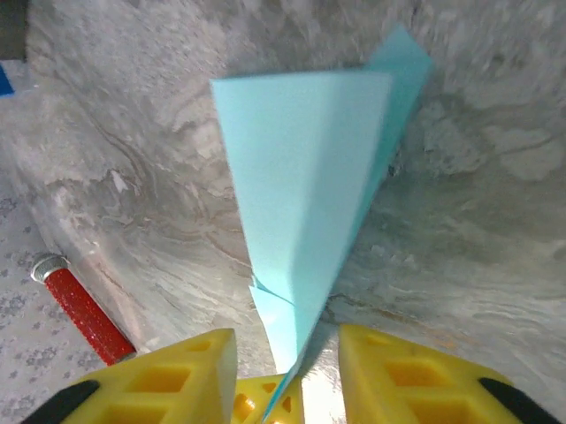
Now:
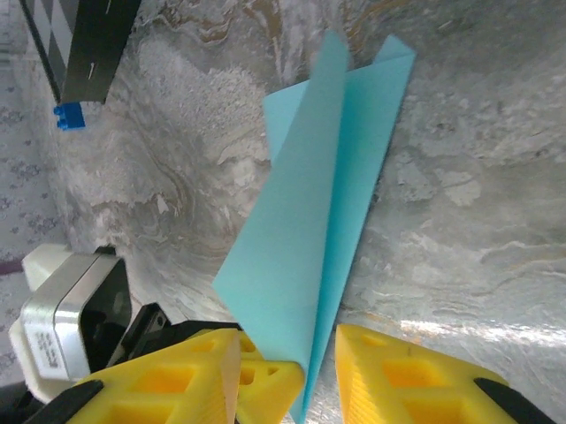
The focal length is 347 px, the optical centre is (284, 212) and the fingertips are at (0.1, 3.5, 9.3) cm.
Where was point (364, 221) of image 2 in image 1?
[373, 201]
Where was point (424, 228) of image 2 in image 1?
[465, 211]
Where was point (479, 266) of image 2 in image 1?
[550, 262]
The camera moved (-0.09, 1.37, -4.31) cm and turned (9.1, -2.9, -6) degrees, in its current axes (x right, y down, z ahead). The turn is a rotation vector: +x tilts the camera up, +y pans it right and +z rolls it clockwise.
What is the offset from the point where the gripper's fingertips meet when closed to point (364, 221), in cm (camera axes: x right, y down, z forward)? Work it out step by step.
Match in image 1: (373, 201)
Lens distortion: small
Without the rotation = (373, 201) rotated by (-9.1, 2.9, 6) degrees = (391, 267)
Disparity in y = 267 - 221 = 46 px
Pixels from centre = 267 - 212 = 55 px
Depth = (focal length * move down - pixels from centre * move ahead) / disparity = (347 * 1.37 - 55 * (-4.31)) / 46 = (475.39 - (-237.05)) / 46 = 712.44 / 46 = 15.5 cm
Right of the camera = (x - centre x) * depth / focal length = (364 - 284) * 15.5 / 347 = 3.6 cm
Down from the camera = (y - centre y) * depth / focal length = (221 - 212) * 15.5 / 347 = 0.4 cm
From the fingertips = (right, down, depth) - fingertips = (3.6, 0.4, 15.5) - (0.1, 3.5, 9.3) = (3.5, -3.1, 6.2) cm
If I closed now, would that point be between the fingertips? no
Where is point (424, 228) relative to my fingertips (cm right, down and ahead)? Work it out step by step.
Match in image 1: (465, 211)
Lens distortion: small
Without the rotation = (465, 211) rotated by (-9.1, 2.9, 6) degrees = (487, 288)
Disparity in x = 487 - 424 = 63 px
Pixels from centre = 487 - 284 = 203 px
Depth = (focal length * move right - pixels from centre * move ahead) / disparity = (347 * (-0.09) - 203 * (-4.31)) / 63 = (-31.23 - (-874.93)) / 63 = 843.7 / 63 = 13.4 cm
Right of the camera = (x - centre x) * depth / focal length = (424 - 284) * 13.4 / 347 = 5.4 cm
Down from the camera = (y - centre y) * depth / focal length = (228 - 212) * 13.4 / 347 = 0.6 cm
From the fingertips = (right, down, depth) - fingertips = (5.4, 0.6, 13.4) - (0.1, 3.5, 9.3) = (5.3, -2.9, 4.1) cm
If I closed now, would that point be between the fingertips? no
